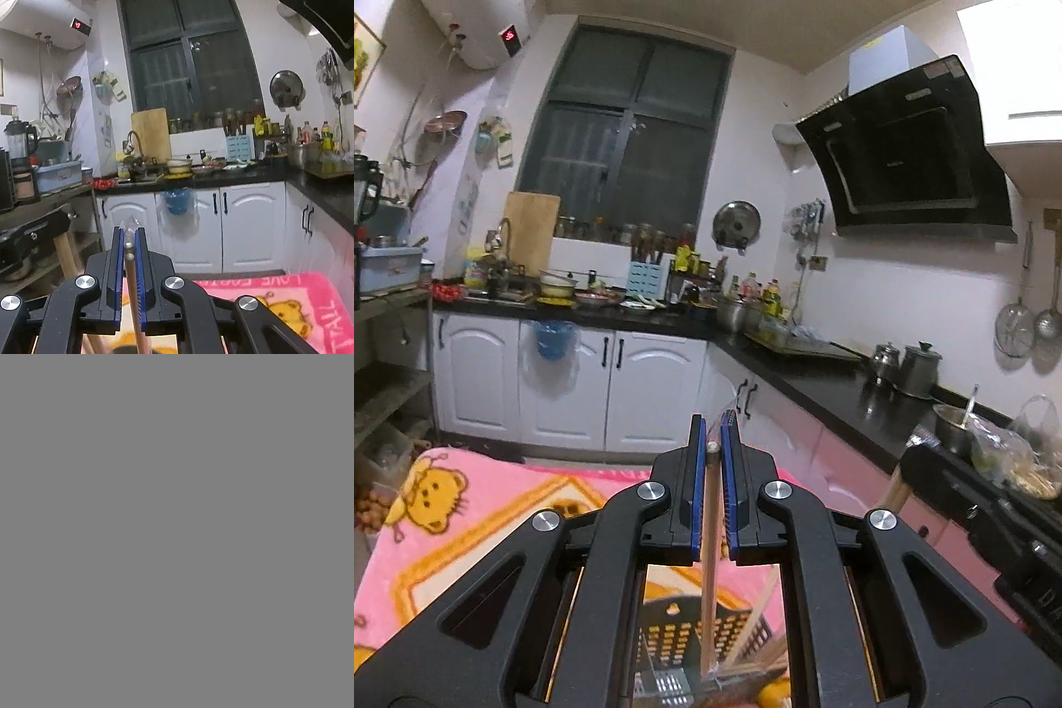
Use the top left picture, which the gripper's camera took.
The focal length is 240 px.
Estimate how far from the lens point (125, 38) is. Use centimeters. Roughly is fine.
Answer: Approximately 203 cm.
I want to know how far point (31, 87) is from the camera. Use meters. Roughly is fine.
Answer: Estimated at 1.45 m.
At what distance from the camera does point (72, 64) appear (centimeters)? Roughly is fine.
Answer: 177 cm or so.
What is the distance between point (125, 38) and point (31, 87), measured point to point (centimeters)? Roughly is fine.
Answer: roughly 107 cm
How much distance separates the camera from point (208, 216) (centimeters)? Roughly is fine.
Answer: It's about 146 cm away.
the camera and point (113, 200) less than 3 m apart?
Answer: yes
